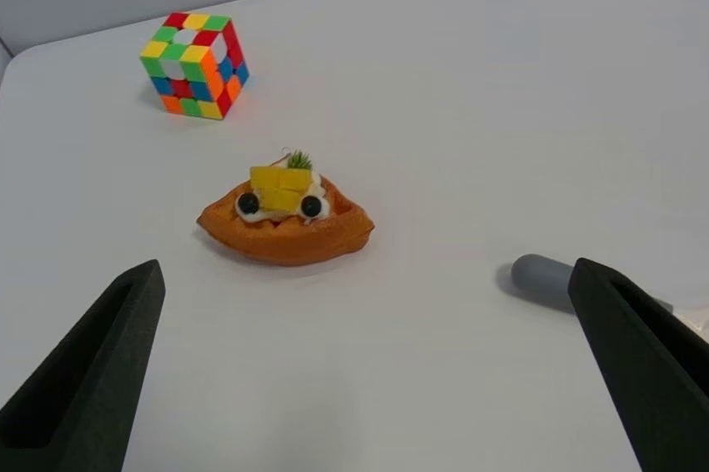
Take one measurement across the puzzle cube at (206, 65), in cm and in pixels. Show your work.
Actual span: about 8.5 cm
Endpoints: (141, 61), (247, 69)
Apparent span = sqrt((247 - 141)^2 + (69 - 61)^2) = 106 px
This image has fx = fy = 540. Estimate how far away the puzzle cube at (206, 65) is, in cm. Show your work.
Distance from the camera = focal length * actual span / apparent span = 540 * 8.5 / 106 = 43.3 cm
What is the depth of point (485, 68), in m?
0.426
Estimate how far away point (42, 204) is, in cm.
42.7
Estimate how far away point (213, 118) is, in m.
0.446
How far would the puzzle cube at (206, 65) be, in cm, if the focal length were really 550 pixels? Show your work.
Distance from the camera = focal length * actual span / apparent span = 550 * 8.5 / 106 = 44.1 cm
